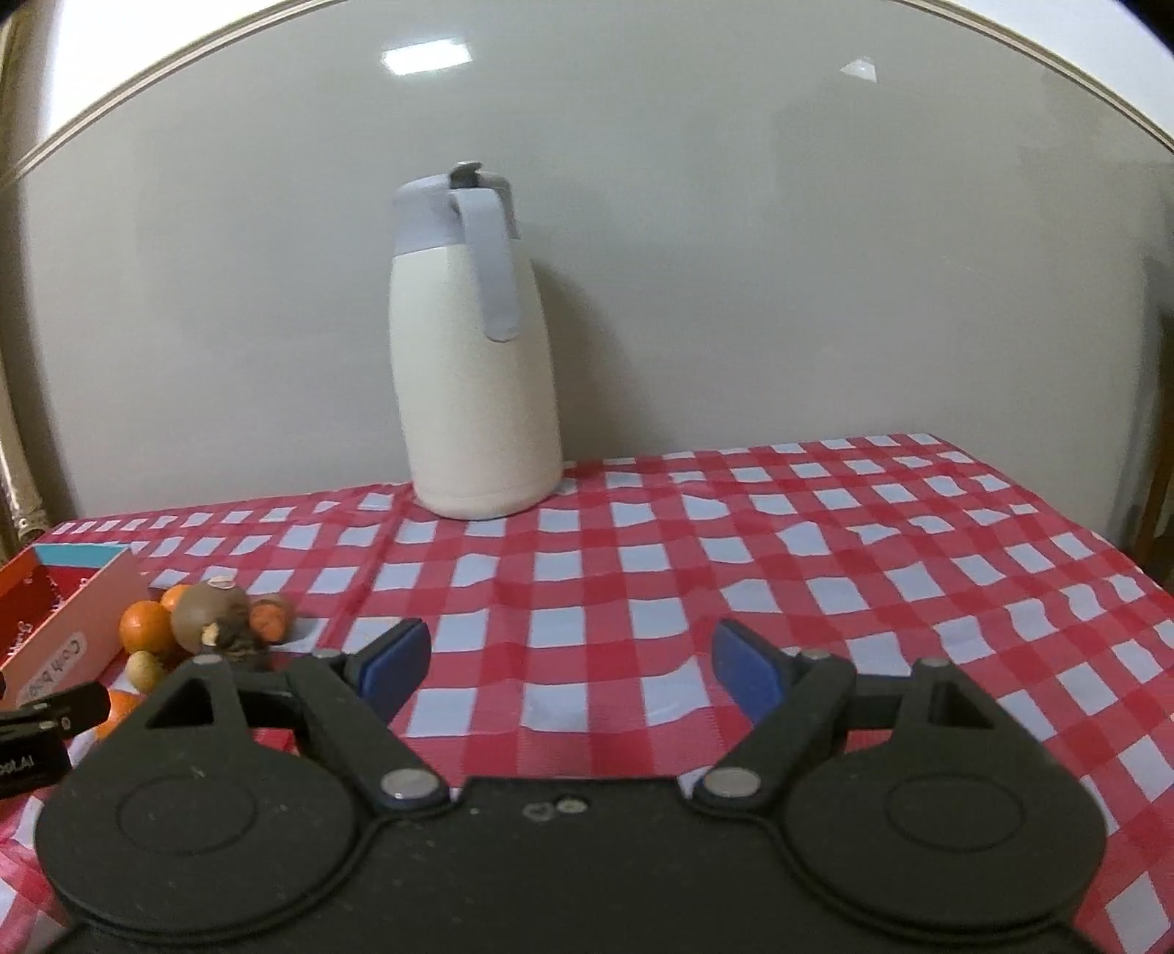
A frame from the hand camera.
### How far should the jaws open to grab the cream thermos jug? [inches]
4.7 inches.

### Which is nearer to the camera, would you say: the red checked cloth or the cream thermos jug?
The red checked cloth.

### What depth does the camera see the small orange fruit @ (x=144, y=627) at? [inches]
9.9 inches.

